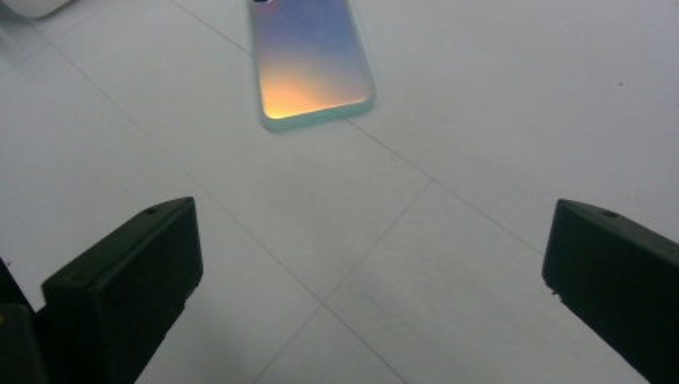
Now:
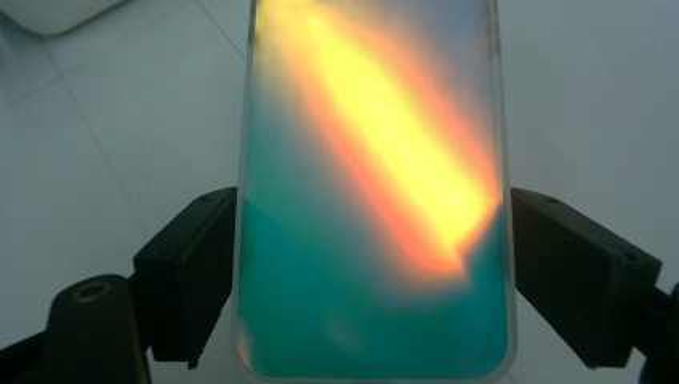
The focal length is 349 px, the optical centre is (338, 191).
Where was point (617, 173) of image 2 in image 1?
[433, 27]
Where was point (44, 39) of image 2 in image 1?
[30, 21]
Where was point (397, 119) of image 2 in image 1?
out of view
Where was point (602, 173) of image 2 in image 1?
[425, 28]
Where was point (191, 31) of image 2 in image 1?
[143, 0]
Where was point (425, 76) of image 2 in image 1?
out of view
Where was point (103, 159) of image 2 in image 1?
[92, 85]
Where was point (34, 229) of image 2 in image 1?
[49, 134]
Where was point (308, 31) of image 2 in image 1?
out of view
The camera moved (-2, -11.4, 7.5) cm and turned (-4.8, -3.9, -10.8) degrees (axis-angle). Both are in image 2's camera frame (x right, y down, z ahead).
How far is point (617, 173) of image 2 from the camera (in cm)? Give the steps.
In image 1: (433, 27)
Lens distortion: small
Corrected for the turn = (433, 27) rotated by (4.8, 3.9, 10.8) degrees = (498, 10)
Disparity in y = 10 − 173 = -163 px
Pixels from centre = 10 − 191 = -181 px
Depth = (focal length × move down − pixels from centre × move ahead) / disparity = (349 × (-11.4) − (-181) × 7.5) / (-163) = (-3978.6 − (-1357.5)) / (-163) = -2621.1 / (-163) = 16.1 cm
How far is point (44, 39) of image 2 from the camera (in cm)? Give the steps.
In image 1: (30, 21)
Lens distortion: small
Corrected for the turn = (30, 21) rotated by (4.8, 3.9, 10.8) degrees = (95, -60)
Disparity in y = -60 − 39 = -99 px
Pixels from centre = -60 − 191 = -251 px
Depth = (focal length × move down − pixels from centre × move ahead) / disparity = (349 × (-11.4) − (-251) × 7.5) / (-99) = (-3978.6 − (-1882.5)) / (-99) = -2096.1 / (-99) = 21.2 cm
